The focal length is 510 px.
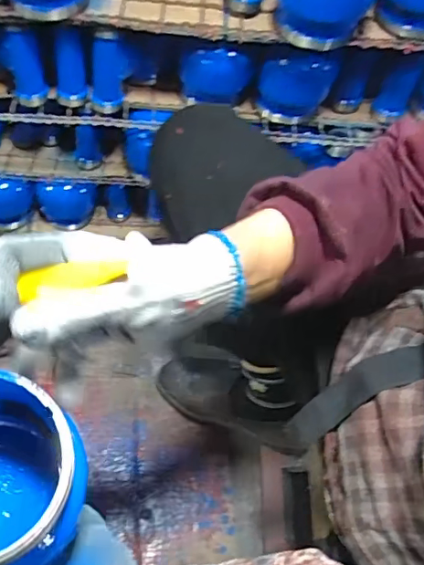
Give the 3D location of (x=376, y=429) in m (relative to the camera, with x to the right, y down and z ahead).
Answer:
(0.122, 0.116, 0.406)

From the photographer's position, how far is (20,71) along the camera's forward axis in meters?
0.617

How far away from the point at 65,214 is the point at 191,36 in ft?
1.101

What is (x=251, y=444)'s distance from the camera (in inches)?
30.54

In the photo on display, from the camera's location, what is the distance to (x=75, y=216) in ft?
2.616

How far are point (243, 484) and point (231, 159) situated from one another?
18.91 inches

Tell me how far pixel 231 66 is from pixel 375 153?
0.291 metres

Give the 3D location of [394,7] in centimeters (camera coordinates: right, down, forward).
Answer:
(17.6, -27.5, 57.7)

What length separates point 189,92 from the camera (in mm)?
666

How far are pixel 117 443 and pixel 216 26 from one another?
0.564 meters

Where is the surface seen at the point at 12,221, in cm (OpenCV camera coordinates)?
(-32.4, -9.5, 78.0)

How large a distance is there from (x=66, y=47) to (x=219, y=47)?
0.176m

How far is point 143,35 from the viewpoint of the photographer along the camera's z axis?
580 mm

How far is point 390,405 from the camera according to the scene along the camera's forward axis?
0.394 m

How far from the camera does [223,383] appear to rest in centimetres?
73.5

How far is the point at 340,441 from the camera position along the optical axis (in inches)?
16.95

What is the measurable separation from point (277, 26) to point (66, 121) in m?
0.269

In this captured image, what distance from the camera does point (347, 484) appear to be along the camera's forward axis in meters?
0.413
